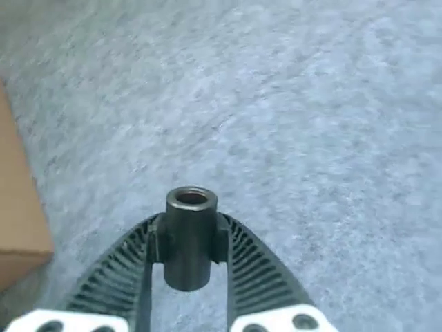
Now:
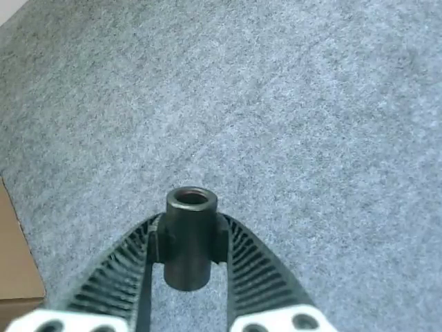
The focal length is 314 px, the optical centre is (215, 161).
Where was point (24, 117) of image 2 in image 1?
[45, 63]
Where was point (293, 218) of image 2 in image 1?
[320, 200]
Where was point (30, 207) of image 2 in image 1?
[45, 159]
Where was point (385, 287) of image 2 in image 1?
[407, 279]
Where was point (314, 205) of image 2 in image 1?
[344, 189]
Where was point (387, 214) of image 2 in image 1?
[420, 206]
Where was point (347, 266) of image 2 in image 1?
[369, 254]
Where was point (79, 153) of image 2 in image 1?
[100, 109]
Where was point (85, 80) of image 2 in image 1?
[112, 32]
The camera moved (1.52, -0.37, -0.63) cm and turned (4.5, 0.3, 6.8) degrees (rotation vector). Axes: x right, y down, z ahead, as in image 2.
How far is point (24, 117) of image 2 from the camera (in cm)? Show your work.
Match in image 1: (45, 63)
Lens distortion: small
With the camera's turn undone = (45, 63) rotated by (-4.5, -0.3, -6.8) degrees = (37, 110)
Shift in x = 37 − 24 = 13 px
Pixels from centre = 37 − 215 = -178 px
Depth = (focal length × move right − pixels from centre × move ahead) ÷ shift = (314 × 1.52 − (-178) × (-0.63)) ÷ 13 = (477.28 − 112.14) ÷ 13 = 365.14 ÷ 13 = 28.1 cm
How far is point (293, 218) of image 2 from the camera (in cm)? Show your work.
Match in image 1: (320, 200)
Lens distortion: small
With the camera's turn undone = (320, 200) rotated by (-4.5, -0.3, -6.8) degrees = (325, 212)
Shift in x = 325 − 293 = 32 px
Pixels from centre = 325 − 215 = 110 px
Depth = (focal length × move right − pixels from centre × move ahead) ÷ shift = (314 × 1.52 − 110 × (-0.63)) ÷ 32 = (477.28 − (-69.3)) ÷ 32 = 546.58 ÷ 32 = 17.1 cm
